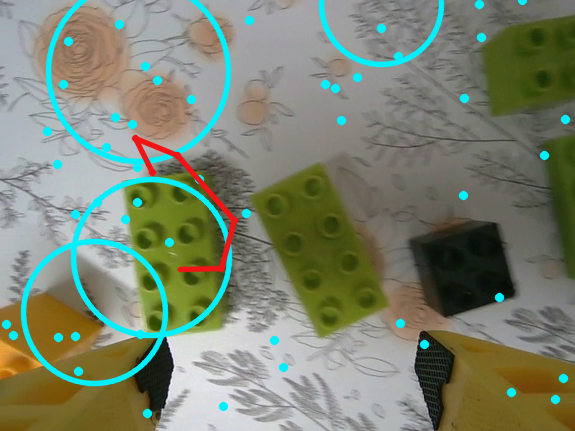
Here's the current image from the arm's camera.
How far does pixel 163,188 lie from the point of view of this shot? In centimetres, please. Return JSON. {"estimate_cm": 13.5}
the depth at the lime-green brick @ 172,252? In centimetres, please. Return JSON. {"estimate_cm": 13.6}
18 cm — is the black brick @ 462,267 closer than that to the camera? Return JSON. {"estimate": true}
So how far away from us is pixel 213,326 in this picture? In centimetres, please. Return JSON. {"estimate_cm": 13.9}
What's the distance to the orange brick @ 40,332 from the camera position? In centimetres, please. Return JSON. {"estimate_cm": 13.2}
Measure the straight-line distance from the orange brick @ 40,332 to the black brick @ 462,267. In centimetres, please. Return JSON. {"estimate_cm": 16.5}
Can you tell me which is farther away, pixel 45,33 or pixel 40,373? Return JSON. {"estimate": "pixel 45,33"}
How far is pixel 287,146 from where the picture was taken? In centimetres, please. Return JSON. {"estimate_cm": 15.5}
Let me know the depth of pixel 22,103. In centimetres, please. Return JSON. {"estimate_cm": 15.3}
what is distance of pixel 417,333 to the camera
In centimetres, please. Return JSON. {"estimate_cm": 15.9}
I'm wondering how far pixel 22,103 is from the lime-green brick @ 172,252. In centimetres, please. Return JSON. {"estimate_cm": 9.9}
